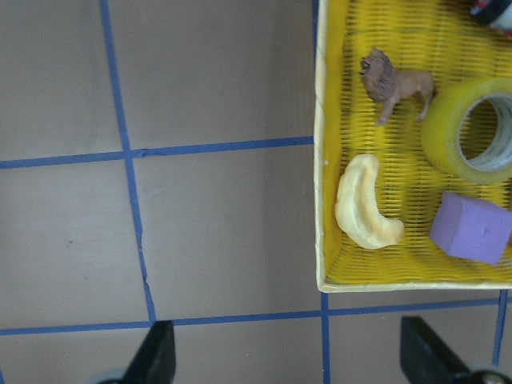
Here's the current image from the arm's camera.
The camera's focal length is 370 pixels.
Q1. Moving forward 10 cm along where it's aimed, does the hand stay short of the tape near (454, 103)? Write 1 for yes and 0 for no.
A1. 1

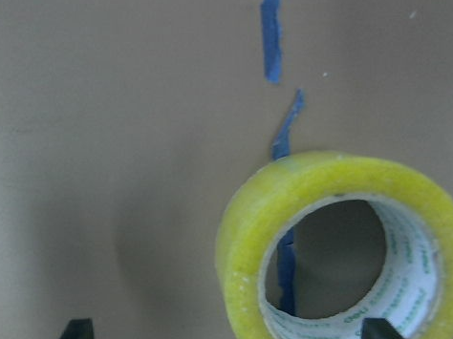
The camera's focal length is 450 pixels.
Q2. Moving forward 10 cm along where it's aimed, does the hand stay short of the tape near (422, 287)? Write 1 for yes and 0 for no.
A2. 0

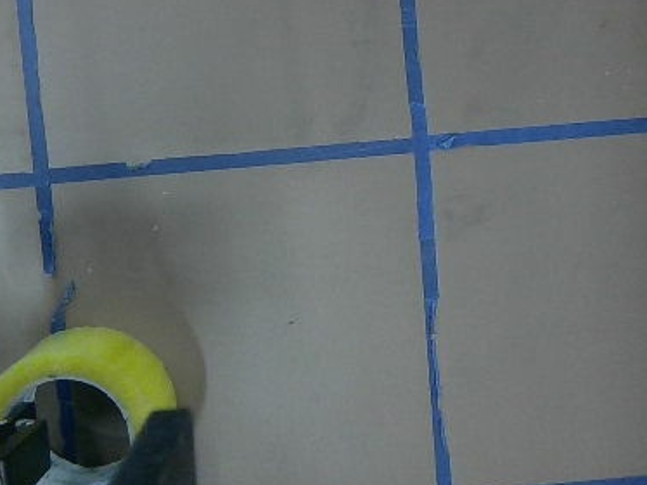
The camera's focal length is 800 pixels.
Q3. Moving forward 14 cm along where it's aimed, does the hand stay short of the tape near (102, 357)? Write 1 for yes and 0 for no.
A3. 1

